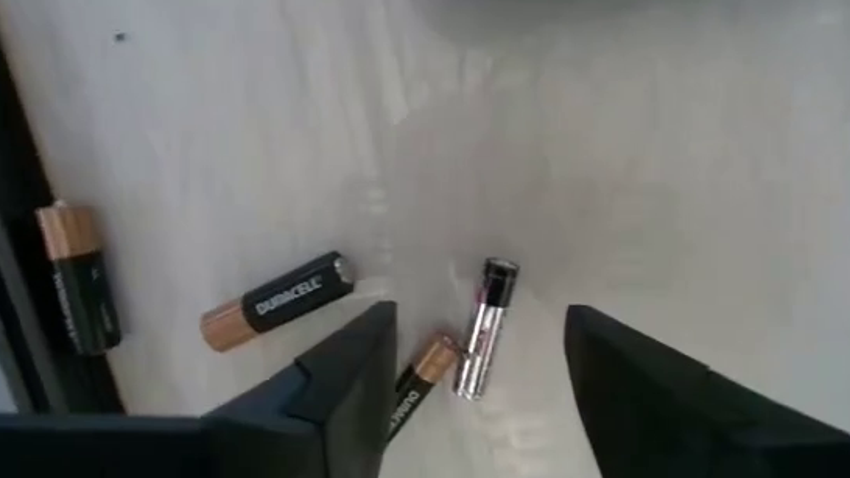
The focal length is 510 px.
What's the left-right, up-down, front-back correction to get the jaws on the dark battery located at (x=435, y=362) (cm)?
0.7 cm left; 2.8 cm down; 3.1 cm forward

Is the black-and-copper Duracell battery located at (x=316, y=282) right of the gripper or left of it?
Left

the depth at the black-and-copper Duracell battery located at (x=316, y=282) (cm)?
14.7 cm

